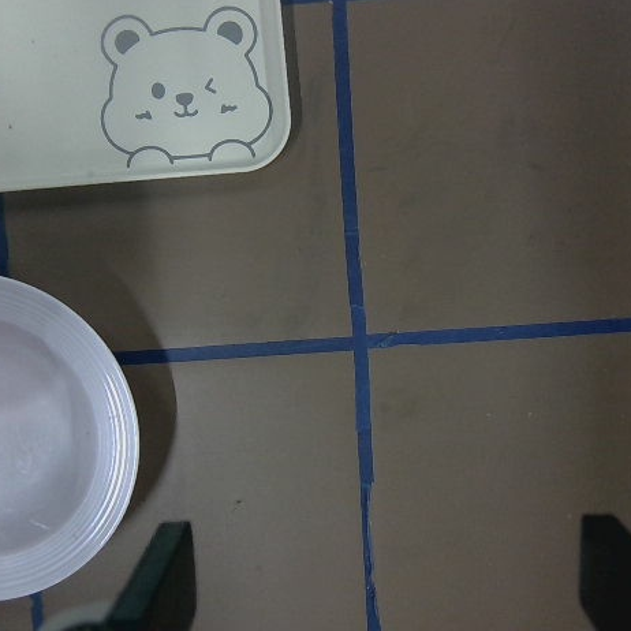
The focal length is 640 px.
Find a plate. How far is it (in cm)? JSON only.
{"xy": [0, 529], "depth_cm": 44.5}
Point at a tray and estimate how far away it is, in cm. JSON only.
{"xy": [52, 81], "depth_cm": 43.0}
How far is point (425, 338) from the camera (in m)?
0.451
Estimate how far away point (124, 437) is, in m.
0.426
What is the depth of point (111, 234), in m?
0.442
